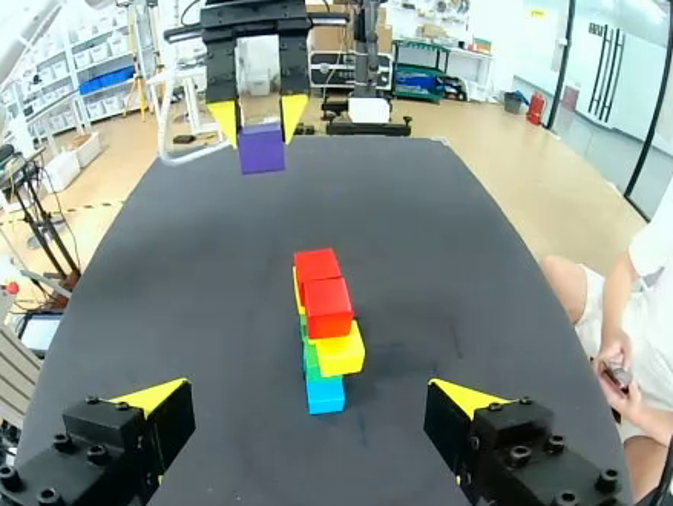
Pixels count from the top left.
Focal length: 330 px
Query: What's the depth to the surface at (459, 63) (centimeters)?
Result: 374.7 cm
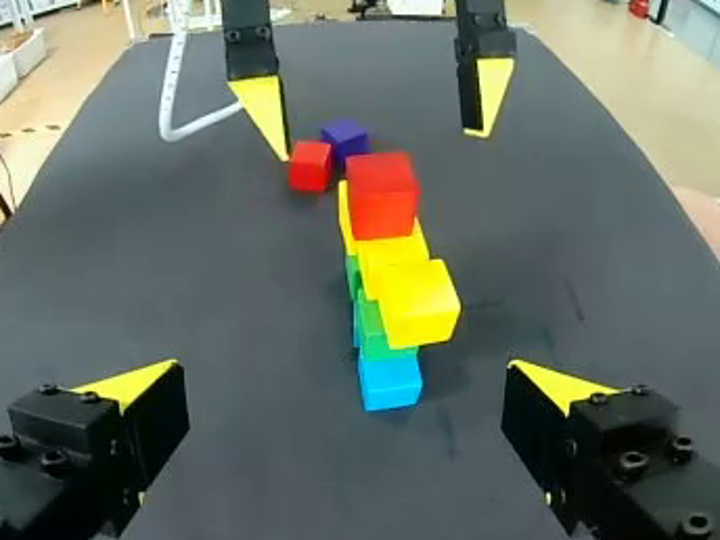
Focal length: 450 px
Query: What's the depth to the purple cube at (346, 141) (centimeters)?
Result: 37.0 cm
